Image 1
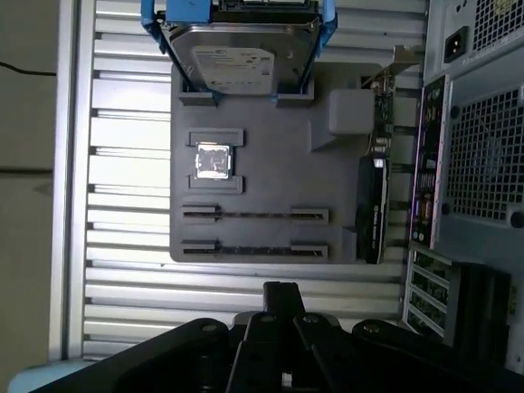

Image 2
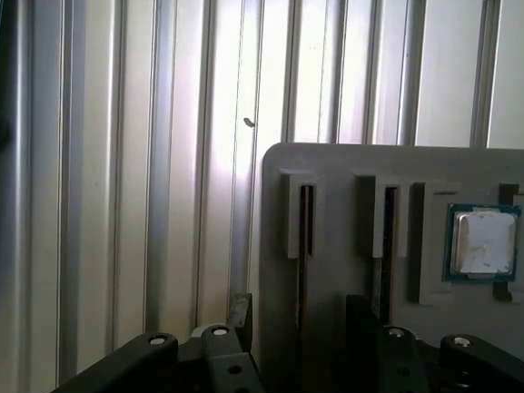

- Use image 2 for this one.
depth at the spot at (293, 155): 17 centimeters
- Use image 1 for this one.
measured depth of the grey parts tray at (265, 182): 37 centimeters
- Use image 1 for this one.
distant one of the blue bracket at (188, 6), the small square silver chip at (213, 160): the small square silver chip
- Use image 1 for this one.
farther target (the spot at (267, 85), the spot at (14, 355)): the spot at (14, 355)
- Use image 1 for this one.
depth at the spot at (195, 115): 36 centimeters
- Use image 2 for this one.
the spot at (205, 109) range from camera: 17 centimeters
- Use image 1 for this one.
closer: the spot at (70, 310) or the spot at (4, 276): the spot at (70, 310)
